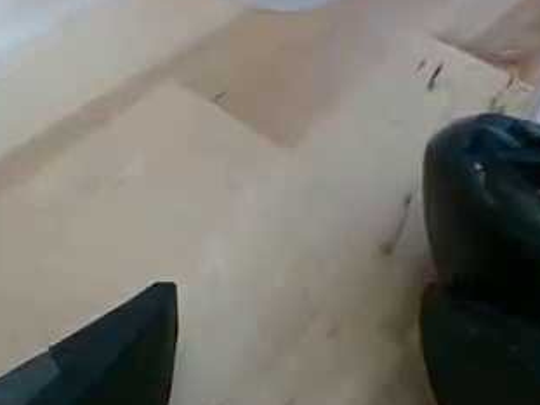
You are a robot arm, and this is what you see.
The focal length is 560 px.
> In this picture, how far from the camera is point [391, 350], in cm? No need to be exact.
13 cm
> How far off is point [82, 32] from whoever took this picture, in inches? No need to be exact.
7 in
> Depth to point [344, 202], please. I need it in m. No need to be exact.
0.16 m
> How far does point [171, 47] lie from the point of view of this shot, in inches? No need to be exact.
7 in
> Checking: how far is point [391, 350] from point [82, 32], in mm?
136 mm
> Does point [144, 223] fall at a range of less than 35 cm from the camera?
yes
